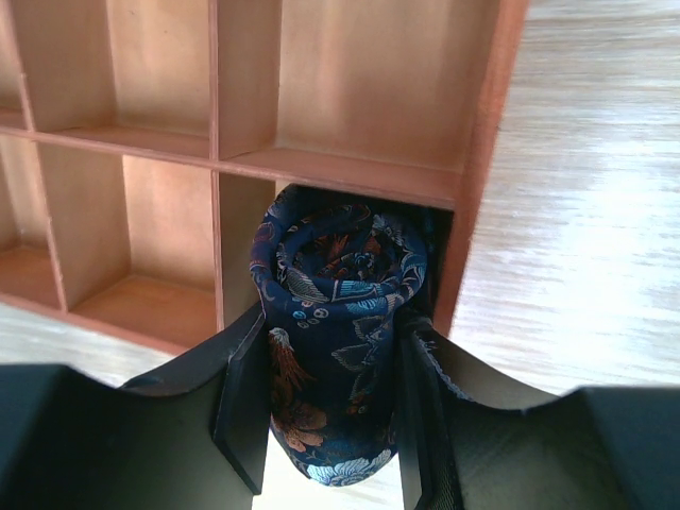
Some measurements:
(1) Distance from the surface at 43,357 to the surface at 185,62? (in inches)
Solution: It comes to 9.5 inches.
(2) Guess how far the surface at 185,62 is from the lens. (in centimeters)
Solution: Somewhere near 17.9 centimeters.
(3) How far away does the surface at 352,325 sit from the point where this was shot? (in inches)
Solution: About 4.2 inches from the camera.
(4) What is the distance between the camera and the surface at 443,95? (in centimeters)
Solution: 15.5 centimeters, roughly.
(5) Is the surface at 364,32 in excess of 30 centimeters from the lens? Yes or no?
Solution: no
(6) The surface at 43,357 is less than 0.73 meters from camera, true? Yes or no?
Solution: yes
